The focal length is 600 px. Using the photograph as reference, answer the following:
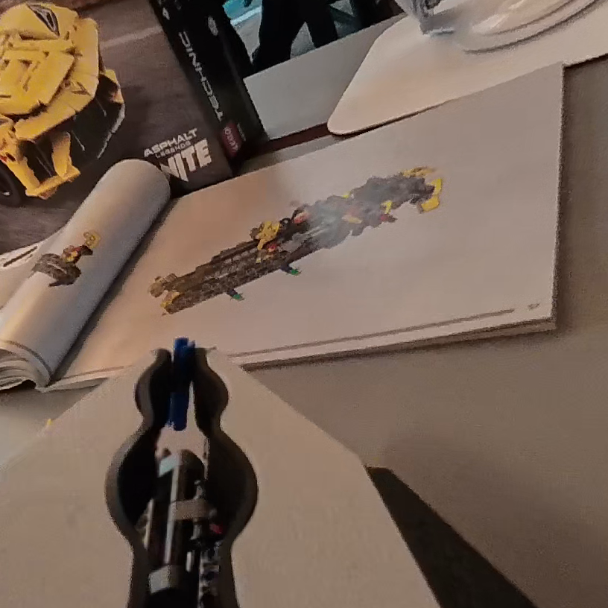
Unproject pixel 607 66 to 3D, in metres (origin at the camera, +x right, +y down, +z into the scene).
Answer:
(0.137, -0.106, 0.349)

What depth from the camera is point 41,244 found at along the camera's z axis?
53.6 centimetres

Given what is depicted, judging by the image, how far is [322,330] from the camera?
0.27 metres

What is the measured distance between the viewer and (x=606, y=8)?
1.278 ft

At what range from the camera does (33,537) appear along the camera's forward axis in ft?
0.24

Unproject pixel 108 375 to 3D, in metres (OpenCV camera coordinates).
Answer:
(-0.108, 0.040, 0.311)

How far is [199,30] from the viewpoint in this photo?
433 mm

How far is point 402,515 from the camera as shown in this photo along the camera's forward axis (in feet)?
0.28

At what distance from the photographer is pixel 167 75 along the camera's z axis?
41.7 cm

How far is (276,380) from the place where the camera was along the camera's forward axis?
26.3cm

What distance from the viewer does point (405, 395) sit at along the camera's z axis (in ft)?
0.74
